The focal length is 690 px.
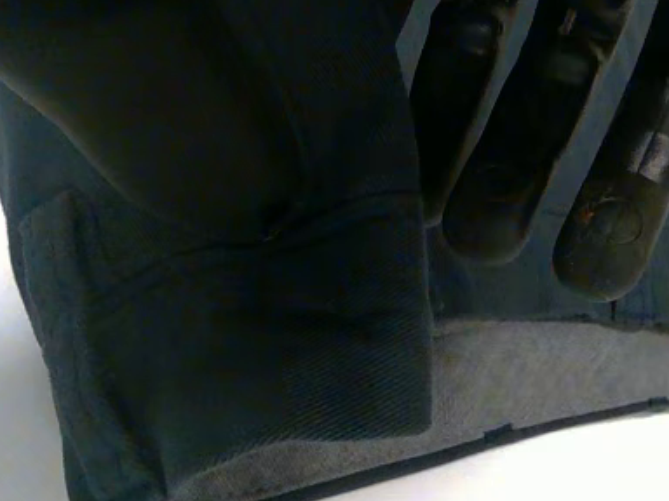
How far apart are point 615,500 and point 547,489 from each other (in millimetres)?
27

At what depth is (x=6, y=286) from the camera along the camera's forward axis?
15.6 centimetres

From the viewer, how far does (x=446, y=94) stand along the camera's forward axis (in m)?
0.128

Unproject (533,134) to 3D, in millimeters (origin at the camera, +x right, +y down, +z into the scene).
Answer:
(36, -21, 121)

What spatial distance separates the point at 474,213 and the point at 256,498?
83 millimetres

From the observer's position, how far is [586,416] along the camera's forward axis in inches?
8.18

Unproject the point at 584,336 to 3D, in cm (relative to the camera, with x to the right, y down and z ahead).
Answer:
(8.1, 2.8, 21.5)

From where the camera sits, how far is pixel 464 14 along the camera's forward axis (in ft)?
0.412

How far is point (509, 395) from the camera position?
196 mm

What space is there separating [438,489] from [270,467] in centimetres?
4.8

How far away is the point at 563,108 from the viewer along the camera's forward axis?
120mm

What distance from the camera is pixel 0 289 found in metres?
0.156

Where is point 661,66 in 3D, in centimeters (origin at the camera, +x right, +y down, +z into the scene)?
(5.4, -3.0, 11.1)

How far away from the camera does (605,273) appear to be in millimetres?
112

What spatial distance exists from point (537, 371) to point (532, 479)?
1.26 inches

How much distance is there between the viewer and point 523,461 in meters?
0.192
